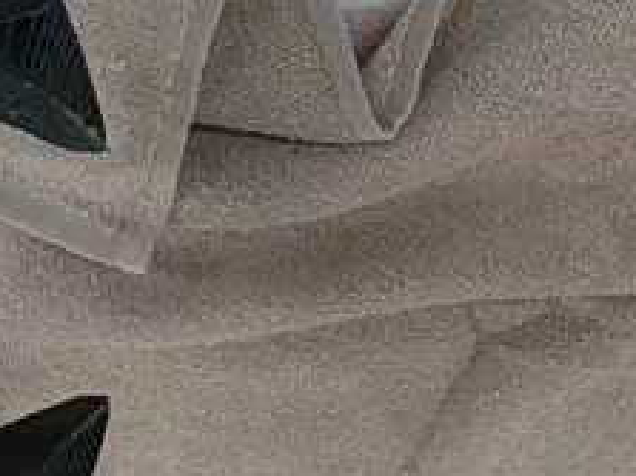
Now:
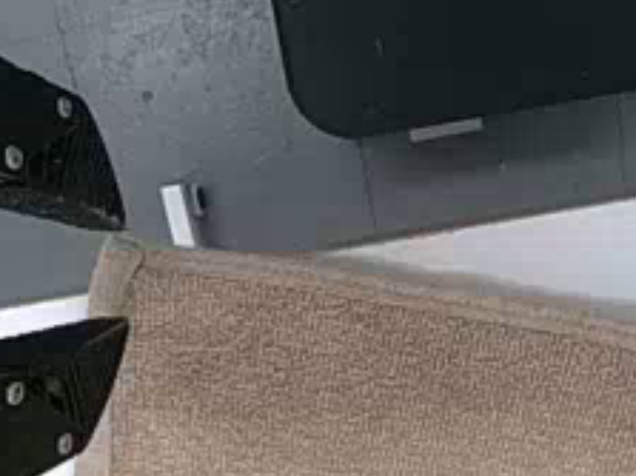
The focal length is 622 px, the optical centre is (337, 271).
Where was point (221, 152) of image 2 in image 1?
out of view
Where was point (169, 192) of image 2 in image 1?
out of view
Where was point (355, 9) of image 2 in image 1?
out of view
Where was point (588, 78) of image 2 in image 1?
out of view
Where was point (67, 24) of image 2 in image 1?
out of view
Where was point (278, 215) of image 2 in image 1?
out of view
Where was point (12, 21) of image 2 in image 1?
out of view
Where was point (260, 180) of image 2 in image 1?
out of view
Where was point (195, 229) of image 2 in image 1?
out of view
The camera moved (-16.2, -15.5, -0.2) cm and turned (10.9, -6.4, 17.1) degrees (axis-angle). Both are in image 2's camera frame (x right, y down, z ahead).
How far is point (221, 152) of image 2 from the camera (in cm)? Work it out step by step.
Same point in image 1: out of view, so can't triangulate
Depth by eye ≈ 95.9 cm
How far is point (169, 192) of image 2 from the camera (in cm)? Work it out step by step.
Same point in image 1: out of view, so can't triangulate
Depth by eye ≈ 91.5 cm
